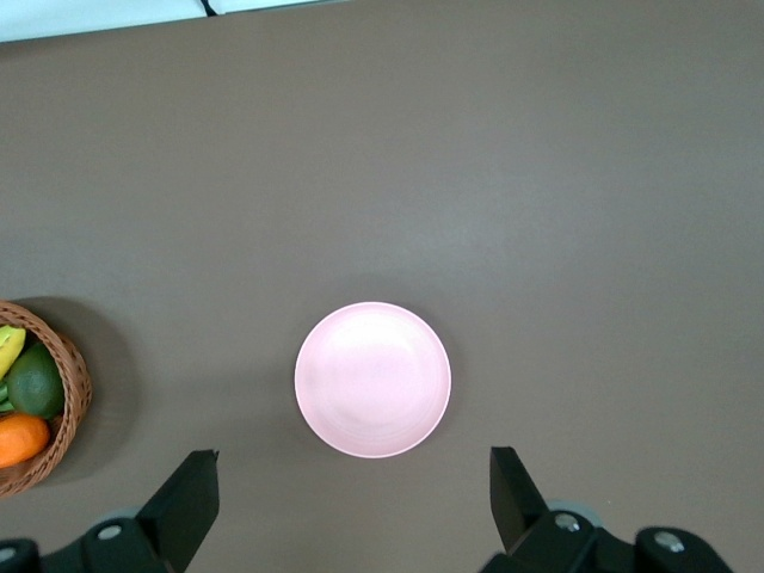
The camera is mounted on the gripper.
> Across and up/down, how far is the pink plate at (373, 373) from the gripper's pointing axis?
Move 1 mm to the left and 100 mm down.
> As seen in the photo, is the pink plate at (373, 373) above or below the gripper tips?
In the photo, the pink plate at (373, 373) is above the gripper tips.
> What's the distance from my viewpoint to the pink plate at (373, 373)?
Depth: 599 mm.
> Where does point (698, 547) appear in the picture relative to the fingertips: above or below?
In the picture, point (698, 547) is below the fingertips.
